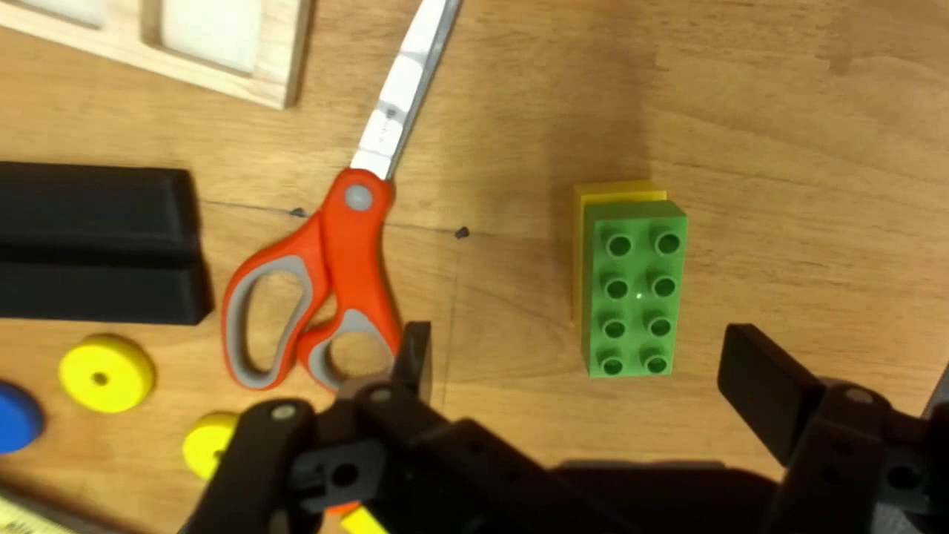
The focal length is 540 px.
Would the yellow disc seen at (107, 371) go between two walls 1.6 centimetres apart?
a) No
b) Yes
a
